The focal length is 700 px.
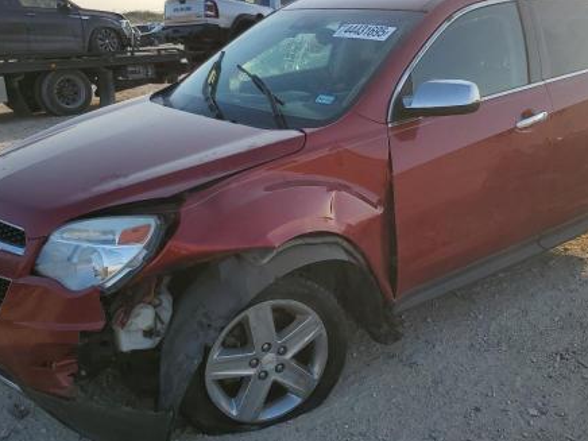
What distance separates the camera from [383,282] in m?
3.15

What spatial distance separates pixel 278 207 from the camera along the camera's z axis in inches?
108

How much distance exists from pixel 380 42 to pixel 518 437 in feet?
6.17

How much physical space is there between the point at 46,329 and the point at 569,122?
2.80m

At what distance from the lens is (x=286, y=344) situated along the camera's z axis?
9.64 ft

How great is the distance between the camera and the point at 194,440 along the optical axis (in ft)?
9.83

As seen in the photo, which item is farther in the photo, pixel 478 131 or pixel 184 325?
pixel 478 131

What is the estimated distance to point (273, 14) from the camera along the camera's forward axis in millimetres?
4319

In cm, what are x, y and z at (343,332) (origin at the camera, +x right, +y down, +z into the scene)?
(22, 49, 307)

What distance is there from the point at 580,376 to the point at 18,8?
37.4 feet

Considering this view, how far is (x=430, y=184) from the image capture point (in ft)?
10.4

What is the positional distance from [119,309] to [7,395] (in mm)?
1171

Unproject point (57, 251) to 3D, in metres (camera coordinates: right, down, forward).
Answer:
(-0.86, 0.11, 2.60)

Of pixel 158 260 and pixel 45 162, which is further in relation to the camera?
pixel 45 162

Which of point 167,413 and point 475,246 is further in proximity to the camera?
point 475,246

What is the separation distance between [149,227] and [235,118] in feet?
2.99

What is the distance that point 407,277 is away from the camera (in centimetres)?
324

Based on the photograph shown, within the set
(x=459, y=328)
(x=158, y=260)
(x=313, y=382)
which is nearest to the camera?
(x=158, y=260)

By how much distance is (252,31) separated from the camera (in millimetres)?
4226

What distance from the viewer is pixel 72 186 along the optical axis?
109 inches

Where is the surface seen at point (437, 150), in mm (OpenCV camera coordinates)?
(662, -323, 3185)

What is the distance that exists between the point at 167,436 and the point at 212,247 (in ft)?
2.42

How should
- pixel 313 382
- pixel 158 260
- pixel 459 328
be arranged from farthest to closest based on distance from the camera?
pixel 459 328, pixel 313 382, pixel 158 260
